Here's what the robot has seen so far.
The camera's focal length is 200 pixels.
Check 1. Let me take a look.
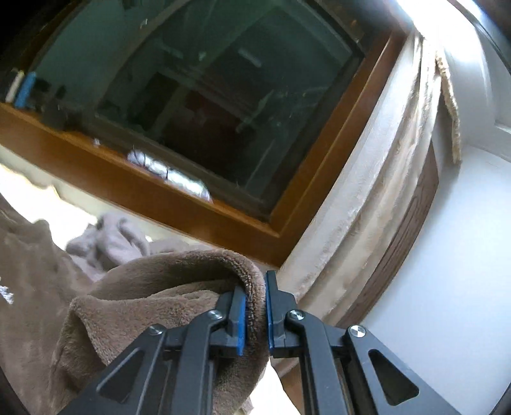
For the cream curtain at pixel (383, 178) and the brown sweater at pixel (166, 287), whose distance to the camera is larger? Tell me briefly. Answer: The cream curtain, by depth.
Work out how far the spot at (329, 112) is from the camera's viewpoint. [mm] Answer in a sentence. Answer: I'd say 655 mm.
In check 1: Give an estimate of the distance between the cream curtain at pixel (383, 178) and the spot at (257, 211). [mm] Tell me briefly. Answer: 452 mm or so.
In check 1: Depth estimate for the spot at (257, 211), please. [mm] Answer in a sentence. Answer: The camera is 662 mm from the spot at (257, 211).
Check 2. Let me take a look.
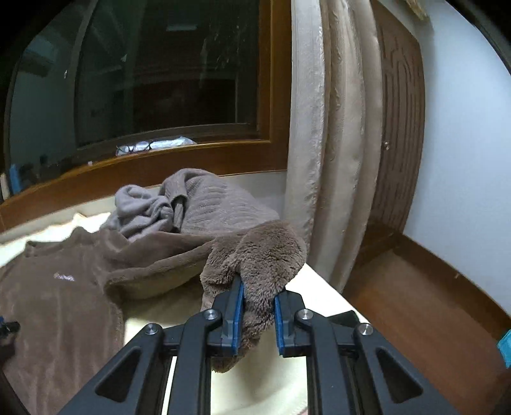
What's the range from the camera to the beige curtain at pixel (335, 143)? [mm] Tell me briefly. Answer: Looks like 602 mm.
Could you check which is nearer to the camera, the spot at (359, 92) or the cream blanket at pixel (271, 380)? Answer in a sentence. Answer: The cream blanket at pixel (271, 380) is closer to the camera.
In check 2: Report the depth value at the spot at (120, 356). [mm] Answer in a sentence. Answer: I'd say 41 mm.
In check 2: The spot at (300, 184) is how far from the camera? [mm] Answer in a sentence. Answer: The depth is 637 mm.
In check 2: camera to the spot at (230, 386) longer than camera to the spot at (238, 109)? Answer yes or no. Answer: No.
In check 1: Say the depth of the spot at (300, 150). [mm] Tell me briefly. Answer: Depth: 666 mm.
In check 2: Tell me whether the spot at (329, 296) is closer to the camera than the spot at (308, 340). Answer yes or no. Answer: No.
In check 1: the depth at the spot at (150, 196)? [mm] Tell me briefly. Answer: Close to 424 mm.
